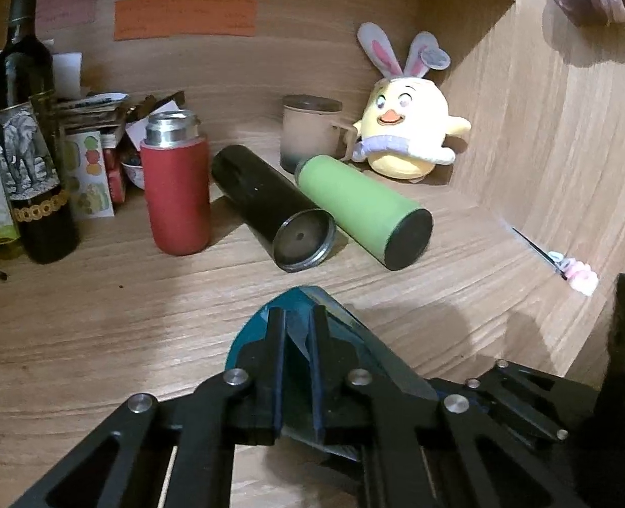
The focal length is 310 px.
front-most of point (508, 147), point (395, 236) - Point (395, 236)
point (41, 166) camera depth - 7 inches
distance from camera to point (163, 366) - 7 inches
